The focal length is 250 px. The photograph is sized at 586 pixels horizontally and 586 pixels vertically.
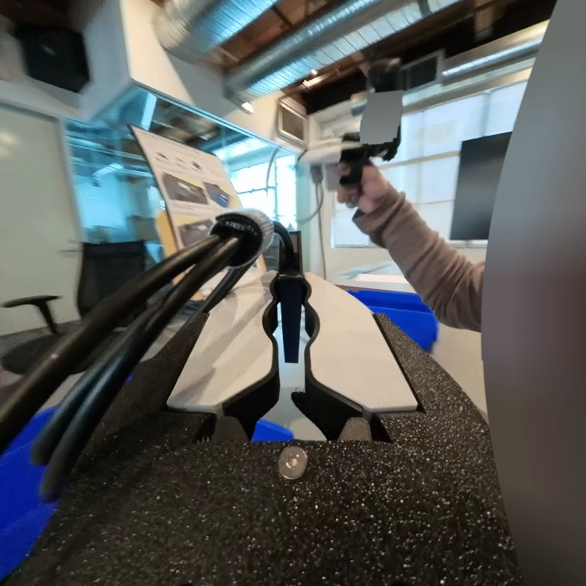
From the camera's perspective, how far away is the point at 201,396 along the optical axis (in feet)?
0.212

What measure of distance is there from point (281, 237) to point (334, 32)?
122.94 inches

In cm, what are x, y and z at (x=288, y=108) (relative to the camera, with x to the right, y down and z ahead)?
(-6.9, -287.3, 383.5)

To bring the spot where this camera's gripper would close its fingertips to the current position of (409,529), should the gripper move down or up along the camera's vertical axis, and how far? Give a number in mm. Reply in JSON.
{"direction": "down", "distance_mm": 49}

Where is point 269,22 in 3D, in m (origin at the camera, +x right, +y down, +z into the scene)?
(-0.282, -3.188, 2.897)

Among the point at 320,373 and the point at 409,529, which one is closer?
the point at 409,529

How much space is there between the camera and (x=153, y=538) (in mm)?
39

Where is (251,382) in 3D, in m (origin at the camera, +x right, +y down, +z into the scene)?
(-0.012, 0.025, 0.068)

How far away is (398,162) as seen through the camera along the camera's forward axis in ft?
13.166

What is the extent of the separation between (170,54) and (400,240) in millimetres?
3363

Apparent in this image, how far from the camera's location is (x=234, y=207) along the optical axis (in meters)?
0.781

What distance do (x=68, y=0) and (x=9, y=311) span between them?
3.365m

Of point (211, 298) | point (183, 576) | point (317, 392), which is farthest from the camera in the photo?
point (211, 298)

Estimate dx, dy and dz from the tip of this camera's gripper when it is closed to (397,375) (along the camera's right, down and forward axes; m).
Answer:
(0.031, 0.034, -0.072)

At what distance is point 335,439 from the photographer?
326mm

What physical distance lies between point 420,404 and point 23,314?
414.9 cm

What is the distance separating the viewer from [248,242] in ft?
0.263

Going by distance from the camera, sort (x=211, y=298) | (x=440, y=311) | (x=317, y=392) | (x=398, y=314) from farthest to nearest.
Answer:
(x=398, y=314) > (x=440, y=311) > (x=211, y=298) > (x=317, y=392)

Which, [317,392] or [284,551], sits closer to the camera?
[284,551]

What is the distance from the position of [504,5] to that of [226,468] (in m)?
4.666

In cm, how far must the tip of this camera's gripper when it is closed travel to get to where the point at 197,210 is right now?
61.3

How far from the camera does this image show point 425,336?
61.8 cm

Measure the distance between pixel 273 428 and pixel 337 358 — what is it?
8.60 inches

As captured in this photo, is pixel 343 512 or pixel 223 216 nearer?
pixel 343 512

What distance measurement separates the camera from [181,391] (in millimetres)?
66

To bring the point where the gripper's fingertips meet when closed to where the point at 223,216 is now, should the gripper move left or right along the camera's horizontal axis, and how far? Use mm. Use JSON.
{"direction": "left", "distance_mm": 21}

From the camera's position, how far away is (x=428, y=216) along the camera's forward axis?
154.06 inches
